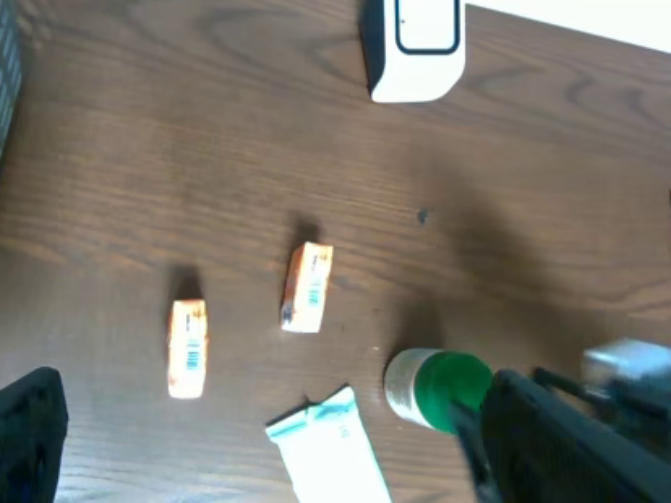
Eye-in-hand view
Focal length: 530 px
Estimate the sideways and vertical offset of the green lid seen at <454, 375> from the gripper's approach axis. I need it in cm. 14.6 cm right; 22.6 cm down
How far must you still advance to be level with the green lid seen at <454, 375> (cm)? 24.4 cm
